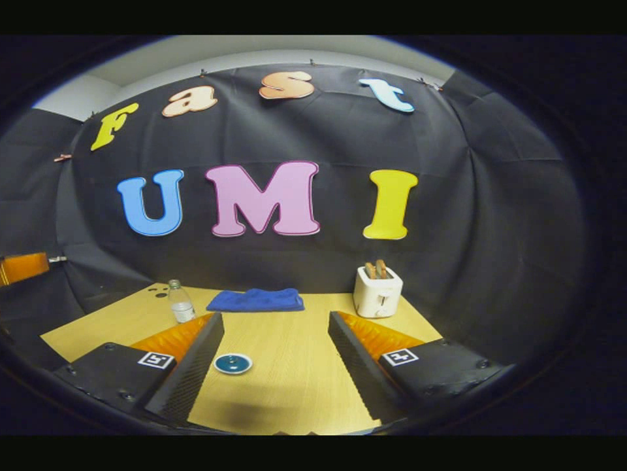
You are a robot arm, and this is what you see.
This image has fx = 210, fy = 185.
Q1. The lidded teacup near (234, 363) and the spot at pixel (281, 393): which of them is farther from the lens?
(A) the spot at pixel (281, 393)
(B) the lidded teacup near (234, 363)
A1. B

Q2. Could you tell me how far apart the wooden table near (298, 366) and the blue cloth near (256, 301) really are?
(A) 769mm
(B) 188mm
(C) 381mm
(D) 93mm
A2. C

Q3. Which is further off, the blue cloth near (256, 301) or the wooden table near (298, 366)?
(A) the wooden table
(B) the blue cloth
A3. B

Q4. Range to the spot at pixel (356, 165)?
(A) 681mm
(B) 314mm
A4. A

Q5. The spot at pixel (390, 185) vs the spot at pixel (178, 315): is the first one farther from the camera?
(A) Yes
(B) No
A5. A

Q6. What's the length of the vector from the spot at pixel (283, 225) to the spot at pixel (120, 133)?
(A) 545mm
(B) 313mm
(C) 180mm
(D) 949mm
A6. D

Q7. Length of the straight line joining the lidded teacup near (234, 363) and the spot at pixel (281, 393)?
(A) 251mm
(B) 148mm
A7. B

